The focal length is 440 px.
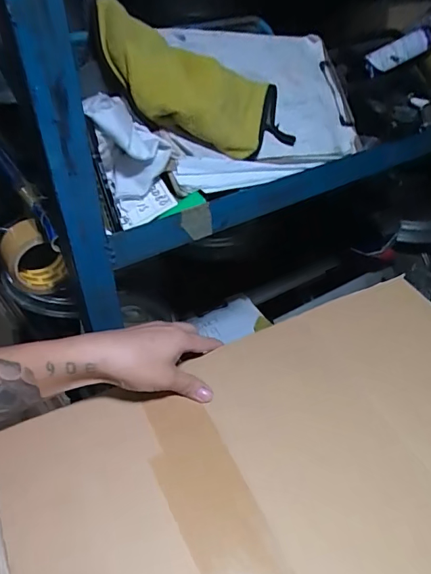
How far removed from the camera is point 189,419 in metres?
0.438

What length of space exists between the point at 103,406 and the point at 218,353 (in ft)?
0.466

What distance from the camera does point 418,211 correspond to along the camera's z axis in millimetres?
1487

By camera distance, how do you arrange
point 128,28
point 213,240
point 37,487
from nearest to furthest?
1. point 37,487
2. point 128,28
3. point 213,240

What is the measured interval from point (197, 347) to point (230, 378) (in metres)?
0.051

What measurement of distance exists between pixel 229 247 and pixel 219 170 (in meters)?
0.919

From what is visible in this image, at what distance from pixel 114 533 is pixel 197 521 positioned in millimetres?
78

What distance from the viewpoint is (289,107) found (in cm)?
69.7

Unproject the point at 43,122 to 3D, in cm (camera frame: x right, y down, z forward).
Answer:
(-15.7, -14.8, 41.5)

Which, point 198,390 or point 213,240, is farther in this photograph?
point 213,240

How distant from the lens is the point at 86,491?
40.3 centimetres

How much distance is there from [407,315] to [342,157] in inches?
11.36

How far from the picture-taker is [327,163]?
0.687 meters

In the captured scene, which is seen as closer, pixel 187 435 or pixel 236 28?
pixel 187 435

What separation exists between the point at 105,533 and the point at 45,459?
94 mm

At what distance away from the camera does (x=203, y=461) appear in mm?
410

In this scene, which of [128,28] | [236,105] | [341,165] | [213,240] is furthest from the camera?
[213,240]

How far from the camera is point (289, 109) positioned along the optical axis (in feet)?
2.291

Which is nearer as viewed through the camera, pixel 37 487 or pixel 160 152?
pixel 37 487

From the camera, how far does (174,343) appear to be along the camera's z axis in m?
0.447

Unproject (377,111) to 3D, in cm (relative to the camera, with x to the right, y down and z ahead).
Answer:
(31.2, -33.4, 90.1)

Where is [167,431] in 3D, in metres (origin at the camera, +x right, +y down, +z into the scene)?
(-0.049, 0.147, 0.431)

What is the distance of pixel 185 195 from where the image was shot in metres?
0.596
